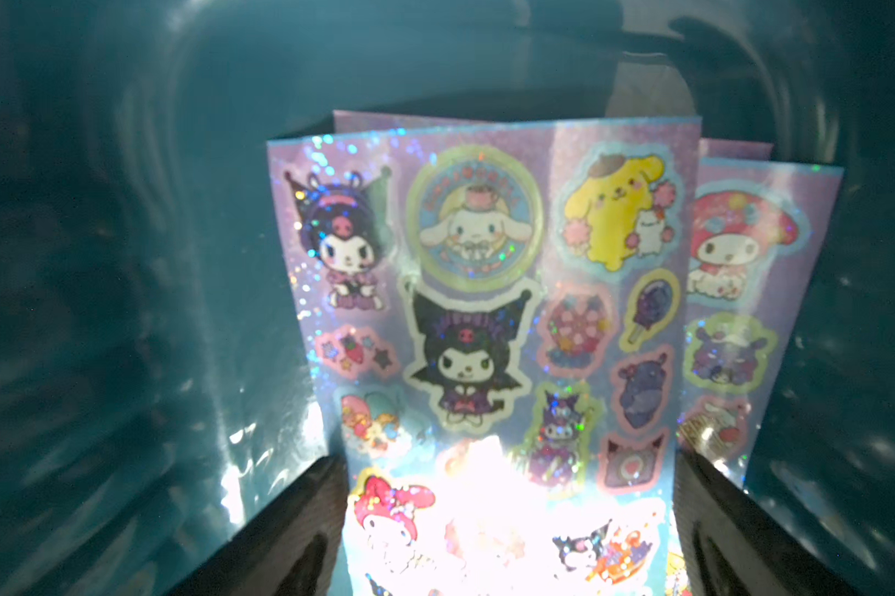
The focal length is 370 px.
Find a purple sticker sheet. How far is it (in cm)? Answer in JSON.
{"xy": [487, 256], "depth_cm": 7.6}
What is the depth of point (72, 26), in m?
0.065
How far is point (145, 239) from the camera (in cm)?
8.1
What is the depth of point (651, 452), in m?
0.091
